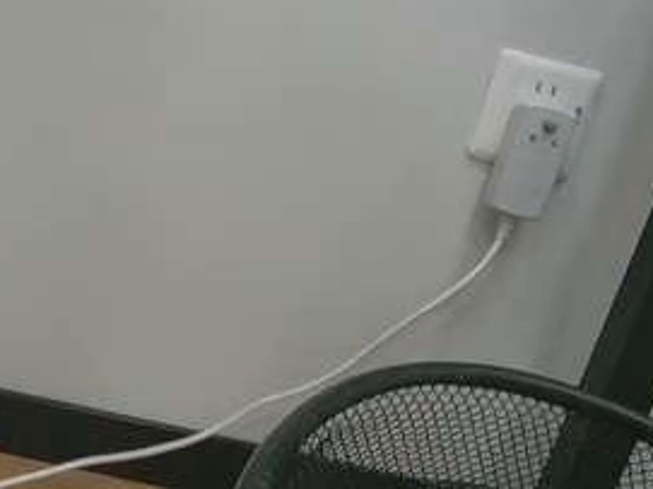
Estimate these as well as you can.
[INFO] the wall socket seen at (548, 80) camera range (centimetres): 81
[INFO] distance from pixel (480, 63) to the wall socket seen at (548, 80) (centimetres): 5
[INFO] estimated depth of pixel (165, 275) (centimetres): 81
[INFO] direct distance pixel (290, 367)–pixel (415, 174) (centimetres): 20
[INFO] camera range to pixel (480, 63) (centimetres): 81
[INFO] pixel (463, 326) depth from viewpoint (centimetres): 86
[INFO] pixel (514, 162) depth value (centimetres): 80
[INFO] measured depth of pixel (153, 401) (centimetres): 84
